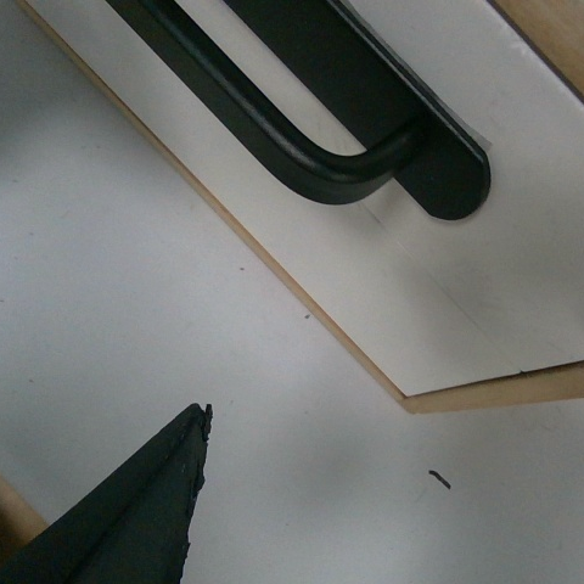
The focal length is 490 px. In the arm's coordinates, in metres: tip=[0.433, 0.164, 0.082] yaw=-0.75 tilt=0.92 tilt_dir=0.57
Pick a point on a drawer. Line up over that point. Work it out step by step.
Drawer: at (563, 231)
Going straight down, the gripper lands at: (259, 447)
Offset right in the picture ≈ 0.036 m
Offset up in the picture ≈ 0.038 m
Picture right, in the arm's axes = (cos(yaw), sin(yaw)) = (cos(-0.75), sin(-0.75)) = (0.732, -0.682)
Picture up, in the arm's axes = (-sin(yaw), cos(yaw)) = (0.682, 0.732)
Move = offset right × picture right + offset up × picture up = 0.036 × (0.732, -0.682) + 0.038 × (0.682, 0.732) = (0.052, 0.003) m
New position = tip + move = (0.433, 0.164) + (0.052, 0.003) = (0.485, 0.167) m
Length of the move = √(0.052² + 0.003²) = 0.052 m
Lined up to begin with (within 0.02 m)? 0.052 ≥ 0.02, so no
